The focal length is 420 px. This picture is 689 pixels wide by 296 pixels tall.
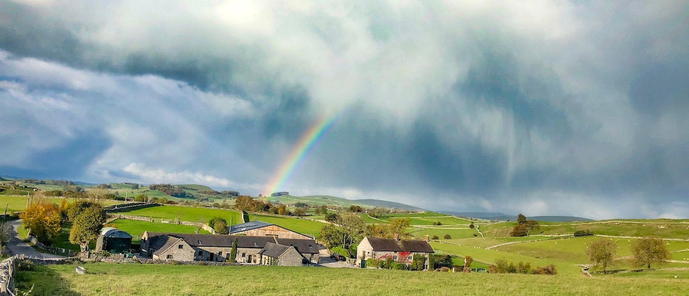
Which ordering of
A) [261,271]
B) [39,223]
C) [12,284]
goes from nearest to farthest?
1. [12,284]
2. [261,271]
3. [39,223]

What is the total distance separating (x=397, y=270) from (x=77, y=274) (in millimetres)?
41465

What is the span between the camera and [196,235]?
76750 millimetres

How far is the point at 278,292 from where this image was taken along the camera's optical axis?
2964cm

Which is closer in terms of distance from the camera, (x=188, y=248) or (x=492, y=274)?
(x=492, y=274)

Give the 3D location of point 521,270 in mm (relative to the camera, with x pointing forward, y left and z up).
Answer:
(68125, -28454, -19802)

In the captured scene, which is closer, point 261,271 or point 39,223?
point 261,271

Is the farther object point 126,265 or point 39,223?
point 39,223

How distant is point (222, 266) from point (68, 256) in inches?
880

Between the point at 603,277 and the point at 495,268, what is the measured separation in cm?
1957

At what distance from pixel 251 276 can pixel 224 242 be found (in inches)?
1611

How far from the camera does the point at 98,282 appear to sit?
101ft

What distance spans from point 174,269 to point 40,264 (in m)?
13.0

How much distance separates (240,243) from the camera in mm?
78938

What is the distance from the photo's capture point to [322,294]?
95.0ft

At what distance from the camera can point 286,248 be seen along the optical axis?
2854 inches

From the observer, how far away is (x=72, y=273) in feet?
119

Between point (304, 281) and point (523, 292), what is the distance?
1809 cm

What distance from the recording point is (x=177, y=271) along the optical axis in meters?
45.0

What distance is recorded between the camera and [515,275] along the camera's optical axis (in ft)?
178

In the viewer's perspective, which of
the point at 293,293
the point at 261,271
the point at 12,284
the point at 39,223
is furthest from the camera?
the point at 39,223

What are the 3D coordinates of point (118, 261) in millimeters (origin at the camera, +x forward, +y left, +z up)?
(52750, 28194, -14115)

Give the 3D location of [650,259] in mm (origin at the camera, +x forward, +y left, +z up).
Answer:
(69250, -50181, -18248)
